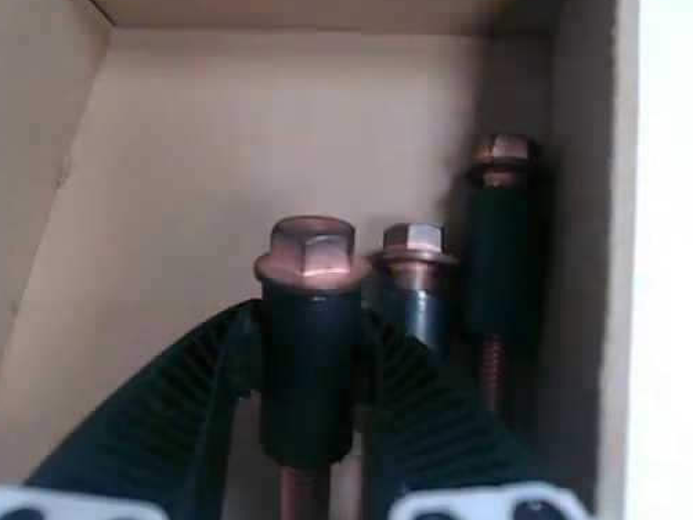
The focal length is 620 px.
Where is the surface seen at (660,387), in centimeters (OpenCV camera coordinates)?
(7.3, 3.0, 14.9)

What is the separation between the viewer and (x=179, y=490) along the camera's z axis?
0.08 m

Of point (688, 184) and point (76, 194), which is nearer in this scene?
point (688, 184)

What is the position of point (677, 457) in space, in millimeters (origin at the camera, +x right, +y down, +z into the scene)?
(74, 44, 144)

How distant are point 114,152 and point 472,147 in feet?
0.37

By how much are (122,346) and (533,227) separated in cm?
11.5

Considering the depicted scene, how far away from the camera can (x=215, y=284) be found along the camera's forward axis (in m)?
0.18

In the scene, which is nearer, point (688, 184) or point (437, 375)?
point (437, 375)

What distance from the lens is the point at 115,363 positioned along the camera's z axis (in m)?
0.17

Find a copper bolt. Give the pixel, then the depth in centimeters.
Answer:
[309, 358], 11.9 centimeters

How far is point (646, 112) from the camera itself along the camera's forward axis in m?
0.17

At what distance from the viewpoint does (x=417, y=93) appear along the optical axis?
18.4cm

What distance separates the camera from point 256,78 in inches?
7.69

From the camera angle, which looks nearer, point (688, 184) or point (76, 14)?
point (688, 184)

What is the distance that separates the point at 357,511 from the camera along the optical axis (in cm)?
14.8

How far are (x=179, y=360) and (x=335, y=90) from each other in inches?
4.25

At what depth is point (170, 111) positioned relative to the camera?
19.8cm

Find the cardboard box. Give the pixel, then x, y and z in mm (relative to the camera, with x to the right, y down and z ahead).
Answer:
(151, 180), at (-60, -25, 191)
